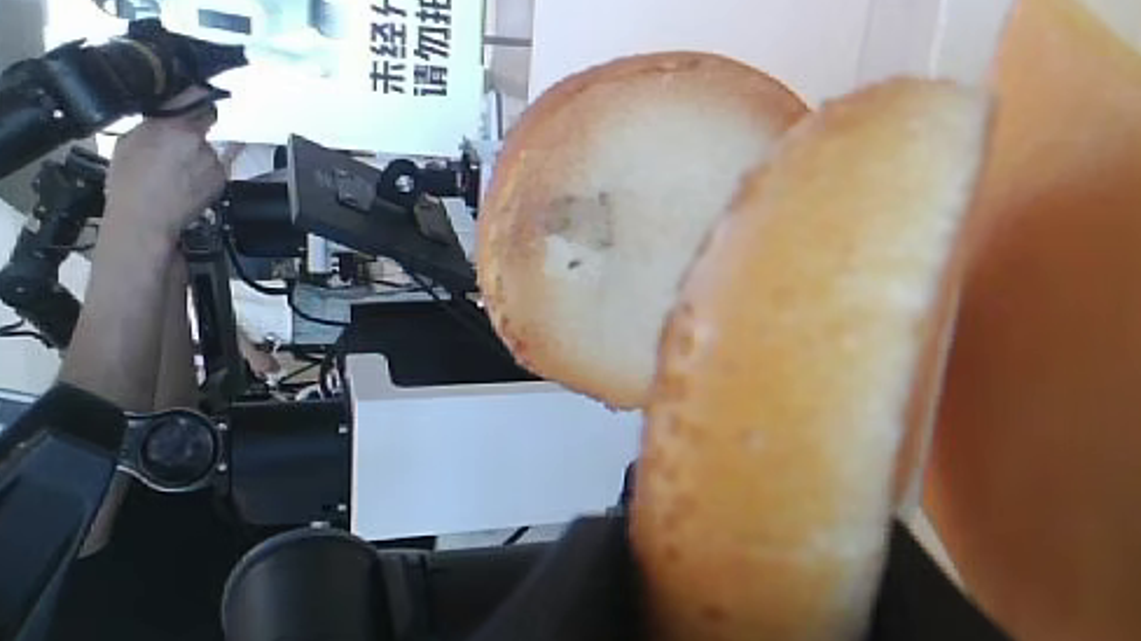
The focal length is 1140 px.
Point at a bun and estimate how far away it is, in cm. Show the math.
Location: (625, 160)
Edges: (523, 362), (695, 54)
Apparent span = √((695 - 523)² + (362 - 54)²) = 353 px
Actual span ≈ 8.7 cm
Distance = focal length · actual span / apparent span = 1140 · 8.7 / 353 = 28.1 cm
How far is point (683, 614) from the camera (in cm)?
10.2
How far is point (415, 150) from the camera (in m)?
2.705
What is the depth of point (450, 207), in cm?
122.9
